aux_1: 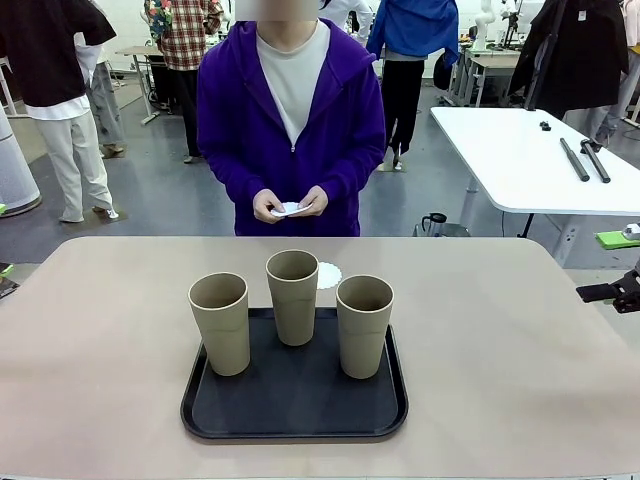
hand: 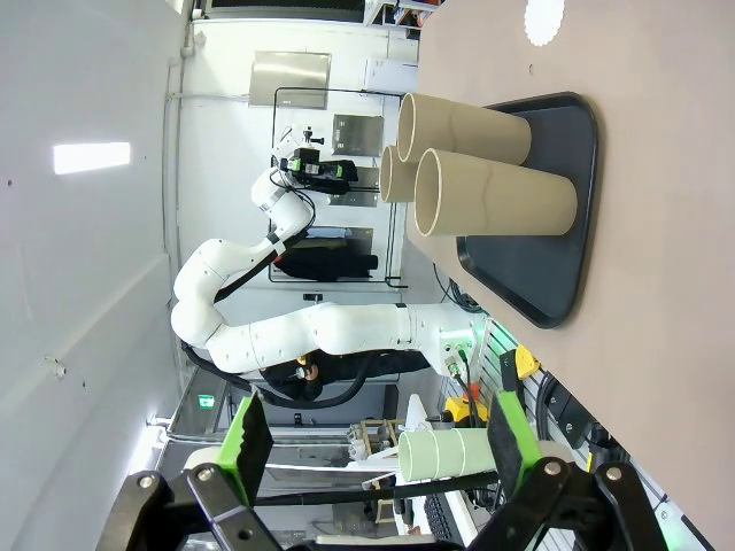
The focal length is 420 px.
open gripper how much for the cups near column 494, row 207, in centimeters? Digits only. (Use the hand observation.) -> 7.3
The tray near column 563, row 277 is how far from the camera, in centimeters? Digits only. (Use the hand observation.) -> 41.7
